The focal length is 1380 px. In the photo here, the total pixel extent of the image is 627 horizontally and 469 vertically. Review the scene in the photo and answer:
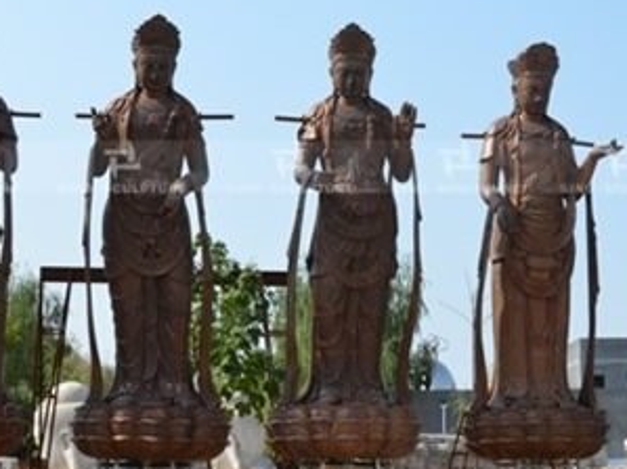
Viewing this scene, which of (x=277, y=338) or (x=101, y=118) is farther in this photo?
(x=277, y=338)

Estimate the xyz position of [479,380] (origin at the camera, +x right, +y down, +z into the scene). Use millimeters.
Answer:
(1563, 1370, 13052)

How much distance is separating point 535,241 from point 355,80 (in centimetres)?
232

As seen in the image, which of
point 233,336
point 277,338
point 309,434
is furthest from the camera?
point 277,338

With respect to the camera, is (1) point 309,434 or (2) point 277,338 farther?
(2) point 277,338

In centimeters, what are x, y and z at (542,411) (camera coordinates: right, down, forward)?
(211, 163, 1277)

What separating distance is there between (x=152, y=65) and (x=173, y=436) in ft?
11.2

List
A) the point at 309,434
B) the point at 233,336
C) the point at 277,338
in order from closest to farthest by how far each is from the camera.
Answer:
1. the point at 309,434
2. the point at 233,336
3. the point at 277,338

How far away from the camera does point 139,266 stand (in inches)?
502

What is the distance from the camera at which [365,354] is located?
42.2ft

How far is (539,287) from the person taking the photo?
13.3m

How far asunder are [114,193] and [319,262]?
6.55 feet

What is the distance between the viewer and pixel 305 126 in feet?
42.9

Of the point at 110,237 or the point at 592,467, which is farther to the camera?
the point at 592,467

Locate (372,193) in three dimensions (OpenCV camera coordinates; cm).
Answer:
(55, -38, 1280)

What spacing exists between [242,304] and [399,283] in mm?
16071

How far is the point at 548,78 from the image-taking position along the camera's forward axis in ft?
44.7

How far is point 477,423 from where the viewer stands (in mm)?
12893

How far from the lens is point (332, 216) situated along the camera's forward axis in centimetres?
1284

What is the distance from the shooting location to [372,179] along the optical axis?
1279cm

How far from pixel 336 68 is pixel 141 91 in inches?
72.7

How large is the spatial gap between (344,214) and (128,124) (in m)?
2.15

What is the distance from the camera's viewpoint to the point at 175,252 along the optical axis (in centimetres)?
1279
